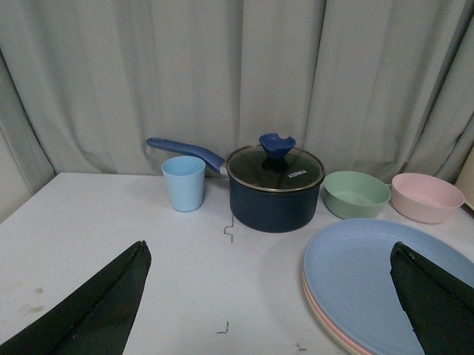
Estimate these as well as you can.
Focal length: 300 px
In which direction and by how much should the end effector translate sideways to align with the blue plate seen at 346,264?
Options: left 0.149 meters | right 0.149 meters
=> right 0.149 meters
Measured only along the gripper's pointing direction, how far away from the fingertips is the blue plate seen at 346,264?
Options: 0.230 meters | 0.375 meters
=> 0.230 meters
How far above or below the gripper's pointing line does the blue plate seen at 346,264 sit in the in-hand camera?
Options: up 0.245 meters | down 0.245 meters
=> down 0.245 meters
